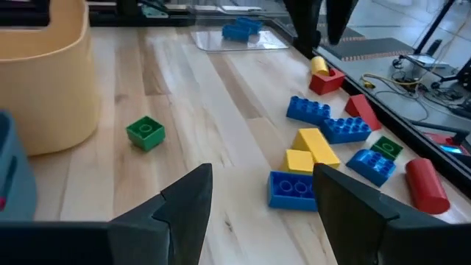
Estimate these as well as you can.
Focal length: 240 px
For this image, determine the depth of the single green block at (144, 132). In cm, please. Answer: roughly 28 cm
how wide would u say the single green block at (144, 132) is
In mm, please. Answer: roughly 39 mm
